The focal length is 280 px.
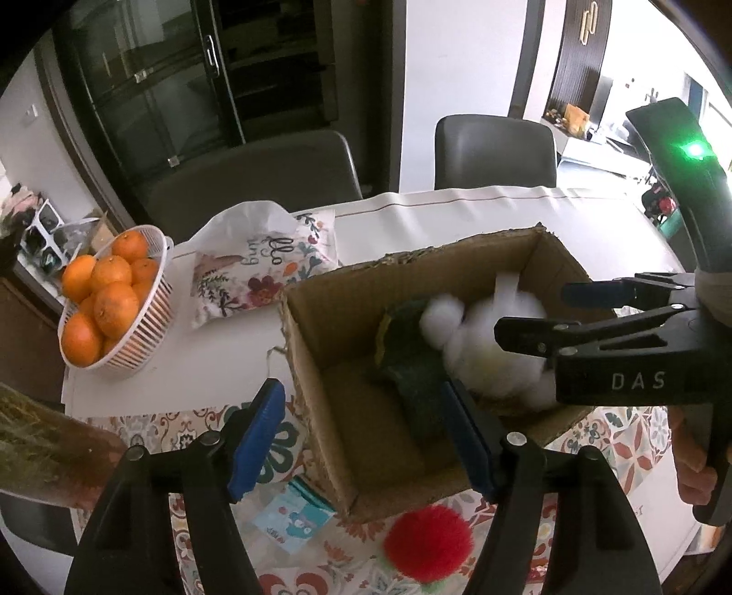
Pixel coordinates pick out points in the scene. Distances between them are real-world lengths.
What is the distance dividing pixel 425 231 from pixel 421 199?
0.082 meters

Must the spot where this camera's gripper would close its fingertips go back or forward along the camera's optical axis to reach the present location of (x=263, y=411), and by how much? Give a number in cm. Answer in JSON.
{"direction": "back", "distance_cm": 3.5}

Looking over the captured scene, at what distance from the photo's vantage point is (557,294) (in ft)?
0.709

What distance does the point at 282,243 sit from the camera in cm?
31.7

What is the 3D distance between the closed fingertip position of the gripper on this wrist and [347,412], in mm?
157

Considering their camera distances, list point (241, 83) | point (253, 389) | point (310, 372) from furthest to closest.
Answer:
1. point (241, 83)
2. point (253, 389)
3. point (310, 372)

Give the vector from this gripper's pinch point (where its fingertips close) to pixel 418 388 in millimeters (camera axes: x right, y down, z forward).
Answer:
(46, 28, 92)

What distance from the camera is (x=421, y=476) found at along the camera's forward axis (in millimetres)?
226

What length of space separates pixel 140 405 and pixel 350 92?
4.794ft

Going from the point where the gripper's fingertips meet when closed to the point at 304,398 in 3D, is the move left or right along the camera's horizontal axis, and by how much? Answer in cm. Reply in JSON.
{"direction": "left", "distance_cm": 3.0}

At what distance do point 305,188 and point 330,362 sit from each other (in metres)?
0.296

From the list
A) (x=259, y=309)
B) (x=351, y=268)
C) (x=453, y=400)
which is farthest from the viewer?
(x=259, y=309)

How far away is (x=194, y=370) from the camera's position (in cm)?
30.5

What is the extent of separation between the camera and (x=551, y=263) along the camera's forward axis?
0.213 meters

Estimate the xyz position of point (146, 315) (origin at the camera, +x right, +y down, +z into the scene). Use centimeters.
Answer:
(-27.3, 0.5, 27.9)

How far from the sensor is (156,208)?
1.218ft

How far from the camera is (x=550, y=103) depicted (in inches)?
62.57

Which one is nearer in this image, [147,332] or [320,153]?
[147,332]

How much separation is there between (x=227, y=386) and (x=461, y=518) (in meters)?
0.283

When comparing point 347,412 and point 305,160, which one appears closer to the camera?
point 347,412

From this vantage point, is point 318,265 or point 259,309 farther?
point 259,309

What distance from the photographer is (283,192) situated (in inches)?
16.60

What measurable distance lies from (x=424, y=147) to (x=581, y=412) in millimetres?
1394

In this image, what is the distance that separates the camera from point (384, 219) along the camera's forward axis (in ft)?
1.393

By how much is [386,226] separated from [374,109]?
118.3 cm

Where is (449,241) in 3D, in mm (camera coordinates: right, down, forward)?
(130, -104, 399)

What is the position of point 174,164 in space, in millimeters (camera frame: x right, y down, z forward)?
(-920, -719, 1008)
